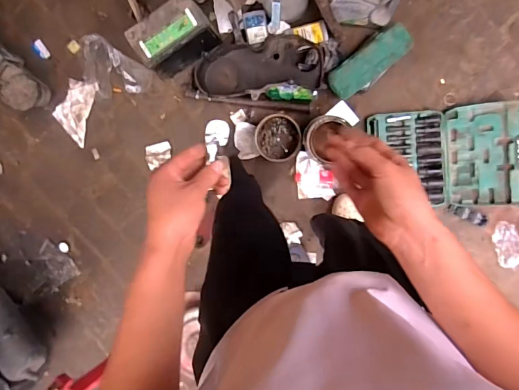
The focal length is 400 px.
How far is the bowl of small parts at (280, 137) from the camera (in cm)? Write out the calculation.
Opposite edges: (278, 113), (278, 163)
Physical span ≈ 16.9 cm
Span in pixels = 163 - 113 = 50 px
Depth = focal length × physical span / span in pixels = 400 × 16.9 / 50 = 135.2 cm
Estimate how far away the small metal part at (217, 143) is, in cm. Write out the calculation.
Opposite edges: (214, 119), (214, 161)
Physical span ≈ 4.9 cm
Span in pixels = 161 - 119 = 42 px
Depth = focal length × physical span / span in pixels = 400 × 4.9 / 42 = 46.7 cm
